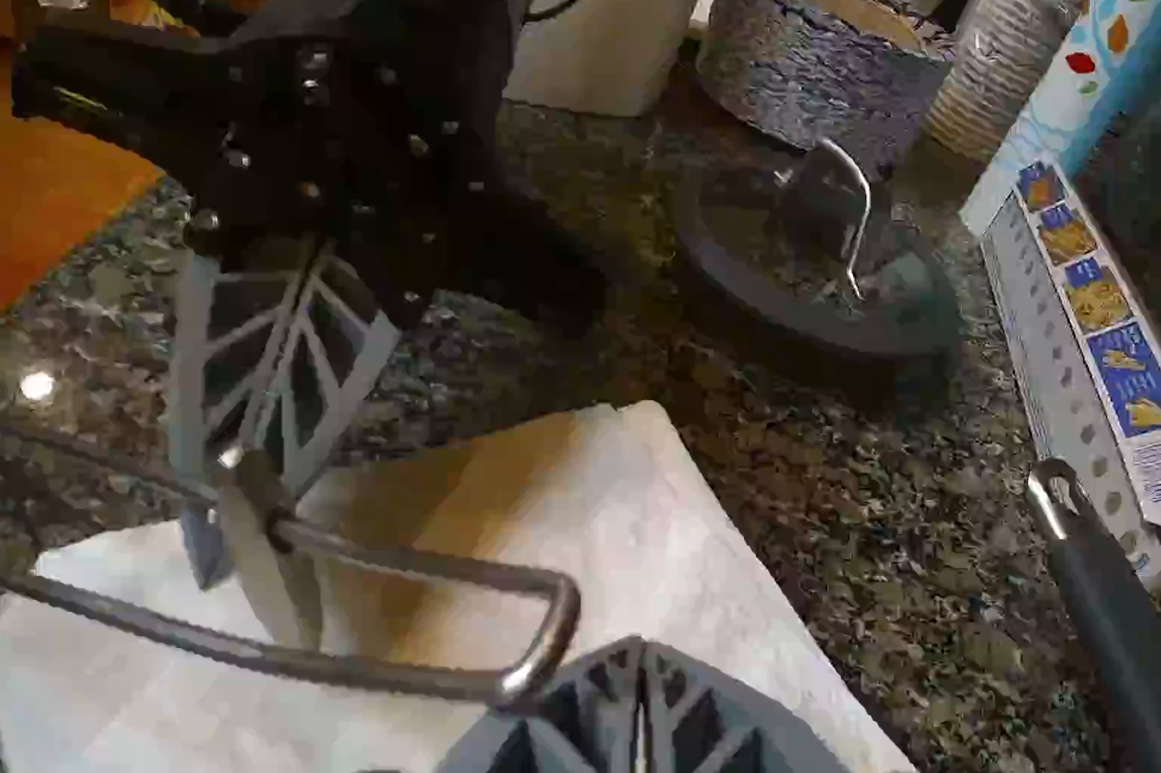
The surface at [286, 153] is 11.1 cm above the work surface.
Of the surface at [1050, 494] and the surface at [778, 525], the surface at [1050, 494] is higher.
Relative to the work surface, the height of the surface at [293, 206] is 10.7 cm.
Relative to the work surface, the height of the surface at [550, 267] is 8.3 cm.
